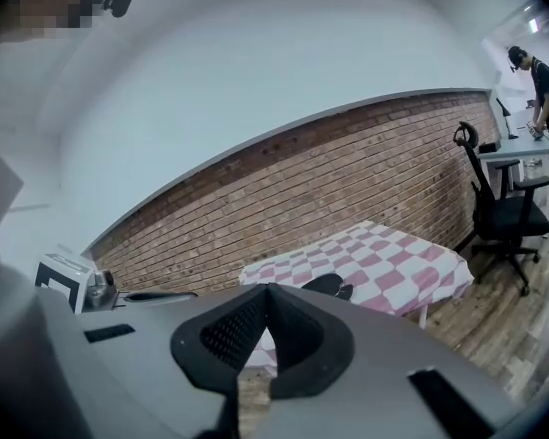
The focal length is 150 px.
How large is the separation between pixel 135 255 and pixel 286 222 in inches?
52.81

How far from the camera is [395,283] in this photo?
35.2 centimetres

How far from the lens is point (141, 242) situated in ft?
3.319

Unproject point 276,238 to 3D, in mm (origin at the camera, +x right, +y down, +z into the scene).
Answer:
(12, 117, 924)

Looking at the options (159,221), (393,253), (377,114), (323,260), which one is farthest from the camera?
(159,221)

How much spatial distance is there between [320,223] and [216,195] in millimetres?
665

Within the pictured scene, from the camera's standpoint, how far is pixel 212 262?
0.981 metres

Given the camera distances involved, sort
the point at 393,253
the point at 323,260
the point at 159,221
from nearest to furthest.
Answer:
the point at 393,253
the point at 323,260
the point at 159,221

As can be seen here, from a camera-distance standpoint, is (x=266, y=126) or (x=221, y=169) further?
(x=221, y=169)

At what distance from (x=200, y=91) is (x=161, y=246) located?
1.108 meters

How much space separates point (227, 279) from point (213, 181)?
66.7 centimetres

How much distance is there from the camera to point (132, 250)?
103.6 centimetres

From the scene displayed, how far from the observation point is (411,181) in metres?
0.810

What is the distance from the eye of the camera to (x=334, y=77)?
2.034 feet

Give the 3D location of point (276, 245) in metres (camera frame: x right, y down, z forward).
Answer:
(0.012, 0.161, 0.931)

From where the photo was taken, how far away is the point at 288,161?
847 millimetres

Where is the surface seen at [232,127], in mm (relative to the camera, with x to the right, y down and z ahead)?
(-222, -485, 702)

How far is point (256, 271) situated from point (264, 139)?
77.7cm

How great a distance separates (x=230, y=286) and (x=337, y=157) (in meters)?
1.100

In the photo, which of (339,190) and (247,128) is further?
(339,190)

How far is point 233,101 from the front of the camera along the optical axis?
26.52 inches

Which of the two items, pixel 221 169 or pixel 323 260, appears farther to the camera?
pixel 221 169

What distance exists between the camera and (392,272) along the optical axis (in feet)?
1.298
